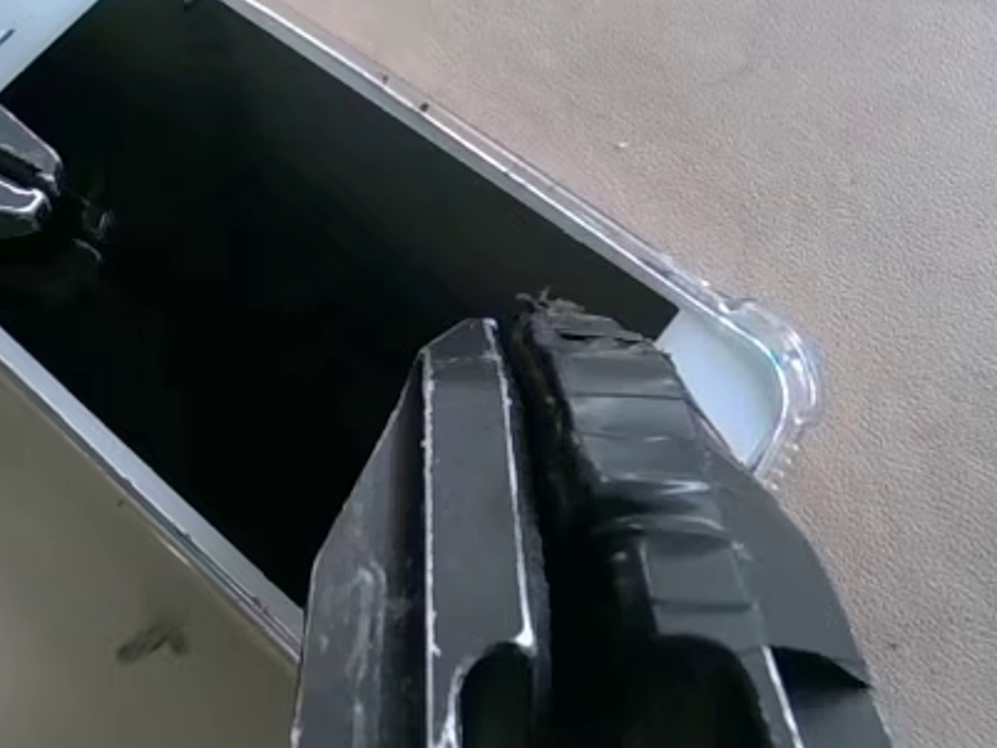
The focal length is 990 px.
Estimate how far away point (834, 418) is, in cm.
9.8
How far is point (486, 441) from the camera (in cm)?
6.9
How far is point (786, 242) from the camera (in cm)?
10.3
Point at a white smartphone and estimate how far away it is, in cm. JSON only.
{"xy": [115, 48], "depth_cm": 12.8}
